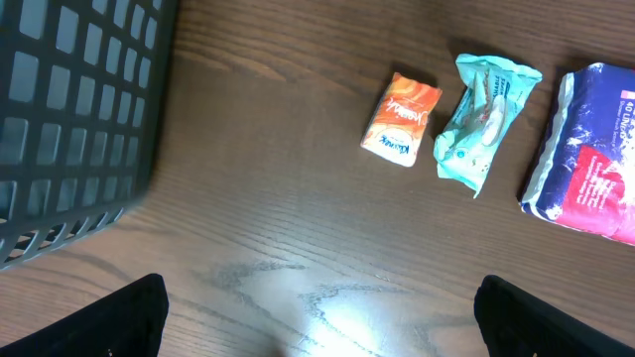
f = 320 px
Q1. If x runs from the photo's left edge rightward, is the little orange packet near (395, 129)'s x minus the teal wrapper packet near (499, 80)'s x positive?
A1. No.

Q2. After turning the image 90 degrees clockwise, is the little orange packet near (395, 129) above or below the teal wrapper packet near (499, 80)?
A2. Above.

